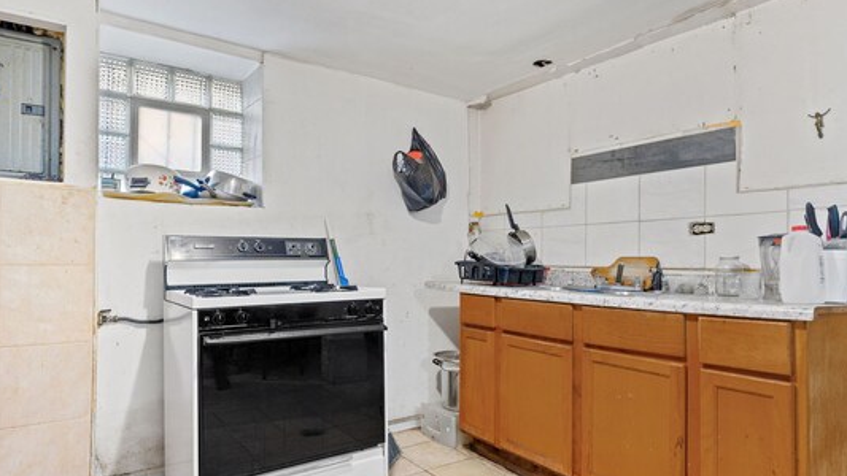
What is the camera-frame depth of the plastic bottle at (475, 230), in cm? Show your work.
Edges: (475, 210), (471, 245)
True span across the view ≈ 25.8 cm
Apparent span = √((475 − 471)² + (245 − 210)²) = 35 px
Focal length ≈ 470 px
Distance = focal length × true span ÷ apparent span = 470 × 25.8 ÷ 35 = 346.5 cm
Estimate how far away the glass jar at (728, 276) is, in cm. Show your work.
Edges: (730, 255), (730, 297)
True span across the view ≈ 18.1 cm
Apparent span = 297 − 255 = 42 px
Distance = focal length × true span ÷ apparent span = 470 × 18.1 ÷ 42 = 202.5 cm
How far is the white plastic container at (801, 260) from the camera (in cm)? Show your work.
Edges: (799, 225), (802, 304)
True span across the view ≈ 27.3 cm
Apparent span = √((802 − 799)² + (304 − 225)²) = 79 px
Distance = focal length × true span ÷ apparent span = 470 × 27.3 ÷ 79 = 162.4 cm
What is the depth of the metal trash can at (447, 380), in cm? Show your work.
Edges: (445, 350), (445, 408)
True span across the view ≈ 35.9 cm
Apparent span = 408 − 350 = 58 px
Distance = focal length × true span ÷ apparent span = 470 × 35.9 ÷ 58 = 290.9 cm
